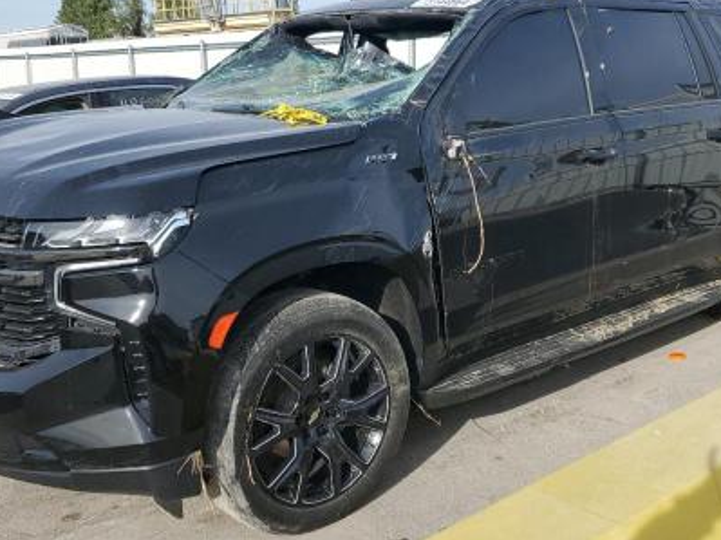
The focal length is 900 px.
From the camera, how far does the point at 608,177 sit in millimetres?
4221

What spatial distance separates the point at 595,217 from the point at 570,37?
0.86 metres

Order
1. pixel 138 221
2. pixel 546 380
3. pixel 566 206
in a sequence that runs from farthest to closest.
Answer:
1. pixel 546 380
2. pixel 566 206
3. pixel 138 221

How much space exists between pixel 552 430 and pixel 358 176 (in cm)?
171

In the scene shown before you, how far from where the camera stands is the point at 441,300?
3.63 metres

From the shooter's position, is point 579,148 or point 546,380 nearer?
point 579,148

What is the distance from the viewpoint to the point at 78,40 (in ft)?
139

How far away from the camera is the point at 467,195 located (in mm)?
3644

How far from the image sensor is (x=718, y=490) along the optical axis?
2330mm

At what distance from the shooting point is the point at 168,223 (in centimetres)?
286

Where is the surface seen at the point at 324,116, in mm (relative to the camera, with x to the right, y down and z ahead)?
(-144, -612, 3593)

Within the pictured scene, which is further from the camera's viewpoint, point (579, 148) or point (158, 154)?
point (579, 148)

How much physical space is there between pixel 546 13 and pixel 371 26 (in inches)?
33.0

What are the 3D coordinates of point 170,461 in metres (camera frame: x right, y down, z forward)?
(-0.61, 0.62, 2.95)

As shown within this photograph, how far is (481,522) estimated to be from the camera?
2125mm

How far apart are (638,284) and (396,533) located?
6.49ft

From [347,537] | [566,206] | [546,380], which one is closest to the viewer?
[347,537]

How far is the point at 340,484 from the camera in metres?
3.41

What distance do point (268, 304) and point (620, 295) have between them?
83.0 inches

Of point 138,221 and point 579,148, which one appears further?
point 579,148

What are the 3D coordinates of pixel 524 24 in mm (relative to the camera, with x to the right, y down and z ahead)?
(736, -1101, 4026)

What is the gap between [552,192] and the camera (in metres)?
3.97

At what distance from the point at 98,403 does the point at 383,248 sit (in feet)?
3.79
